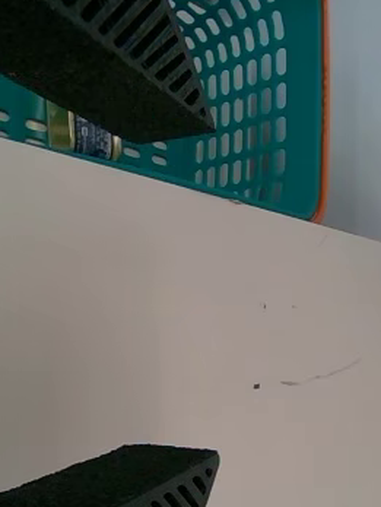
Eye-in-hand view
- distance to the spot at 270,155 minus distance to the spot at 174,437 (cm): 23.9
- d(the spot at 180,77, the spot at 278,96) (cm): 49.8
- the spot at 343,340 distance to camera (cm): 46.9
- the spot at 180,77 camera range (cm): 12.1
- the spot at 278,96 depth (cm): 59.5
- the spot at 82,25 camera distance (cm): 9.4
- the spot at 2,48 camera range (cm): 10.2
